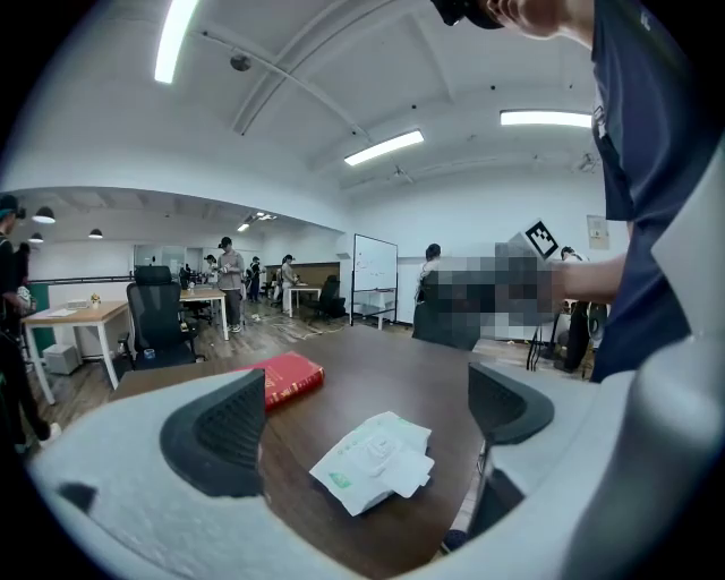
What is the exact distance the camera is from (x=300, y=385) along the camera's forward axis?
418 millimetres

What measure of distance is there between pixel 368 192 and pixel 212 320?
4.863 meters

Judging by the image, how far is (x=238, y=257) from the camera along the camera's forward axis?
2714 mm

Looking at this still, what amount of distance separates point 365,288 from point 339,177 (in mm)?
2802

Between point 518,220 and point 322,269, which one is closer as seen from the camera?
point 518,220

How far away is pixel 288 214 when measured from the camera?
2934mm

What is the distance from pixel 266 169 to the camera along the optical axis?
2.480m

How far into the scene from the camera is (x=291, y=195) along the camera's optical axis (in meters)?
2.941

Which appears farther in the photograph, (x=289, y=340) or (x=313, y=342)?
(x=289, y=340)

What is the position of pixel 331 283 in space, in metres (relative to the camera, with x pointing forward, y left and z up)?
(4.075, 0.895, 0.084)

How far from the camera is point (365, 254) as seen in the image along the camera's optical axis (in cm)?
285.2

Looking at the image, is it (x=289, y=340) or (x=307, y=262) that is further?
(x=307, y=262)

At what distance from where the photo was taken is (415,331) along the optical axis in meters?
1.313

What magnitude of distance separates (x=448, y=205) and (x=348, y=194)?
2466 millimetres

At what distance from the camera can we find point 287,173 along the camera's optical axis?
2.807 m

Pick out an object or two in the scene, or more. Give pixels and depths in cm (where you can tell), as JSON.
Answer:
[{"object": "table", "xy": [374, 373], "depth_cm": 56.4}, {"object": "pack", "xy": [374, 461]}]

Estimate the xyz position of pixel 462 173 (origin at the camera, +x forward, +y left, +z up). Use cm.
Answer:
(273.2, -183.6, 221.3)

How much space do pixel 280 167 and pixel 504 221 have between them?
4.248 m
